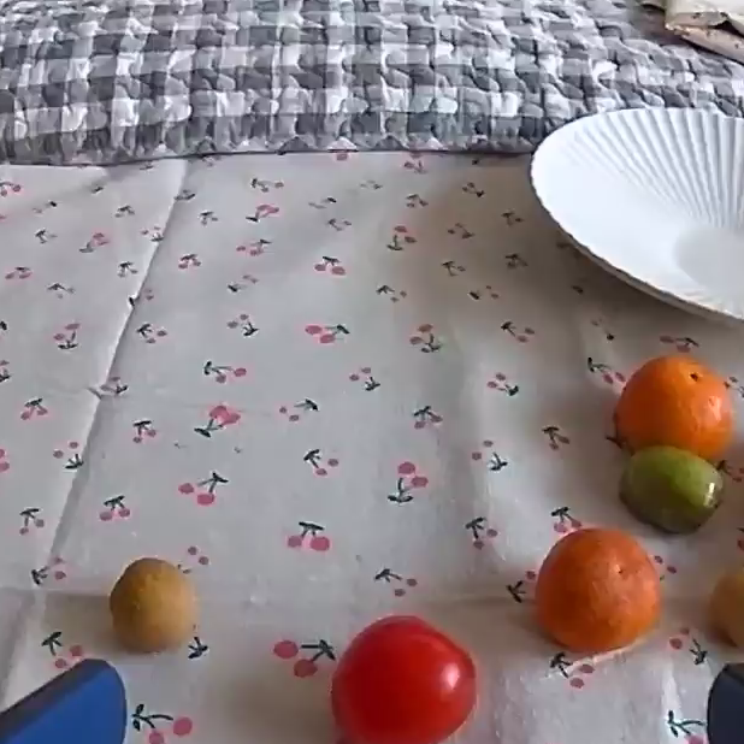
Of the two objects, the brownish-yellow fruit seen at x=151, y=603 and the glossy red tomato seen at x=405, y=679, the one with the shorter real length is the brownish-yellow fruit.
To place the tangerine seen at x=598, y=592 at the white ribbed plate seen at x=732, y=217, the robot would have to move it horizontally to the right in the image.
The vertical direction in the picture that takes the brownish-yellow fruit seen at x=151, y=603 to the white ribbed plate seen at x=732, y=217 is up.
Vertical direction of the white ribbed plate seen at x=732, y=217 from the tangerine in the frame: up
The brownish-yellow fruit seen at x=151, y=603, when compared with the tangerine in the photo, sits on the left.
